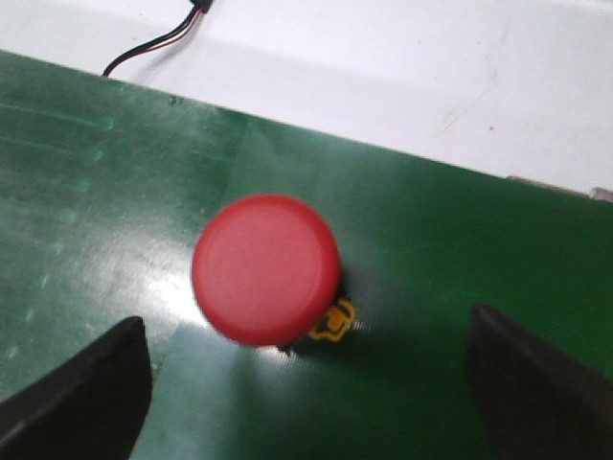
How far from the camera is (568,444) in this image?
75 mm

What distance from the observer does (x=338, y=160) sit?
0.201 meters

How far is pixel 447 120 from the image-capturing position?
279 millimetres

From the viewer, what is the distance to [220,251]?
0.371ft

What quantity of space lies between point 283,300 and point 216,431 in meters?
0.095

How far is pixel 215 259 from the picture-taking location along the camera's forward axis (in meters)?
0.113

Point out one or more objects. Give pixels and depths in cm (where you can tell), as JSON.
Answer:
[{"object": "thin dark cable", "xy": [157, 41]}, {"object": "red button", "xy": [265, 269], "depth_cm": 11.0}]

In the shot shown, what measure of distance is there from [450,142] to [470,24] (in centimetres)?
8.1

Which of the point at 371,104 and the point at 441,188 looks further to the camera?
the point at 371,104

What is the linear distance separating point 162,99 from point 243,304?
13.9 cm

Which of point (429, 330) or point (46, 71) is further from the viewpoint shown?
point (46, 71)

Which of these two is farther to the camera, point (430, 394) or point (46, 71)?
point (46, 71)

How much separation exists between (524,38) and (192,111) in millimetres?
209

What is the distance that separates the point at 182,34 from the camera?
30.5 centimetres

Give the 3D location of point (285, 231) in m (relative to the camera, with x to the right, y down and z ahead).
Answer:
(-0.004, 0.003, 0.113)

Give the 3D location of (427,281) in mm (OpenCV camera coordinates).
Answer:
(49, 24, 186)

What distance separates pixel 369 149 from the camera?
201 mm

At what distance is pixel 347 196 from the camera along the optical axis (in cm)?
19.7
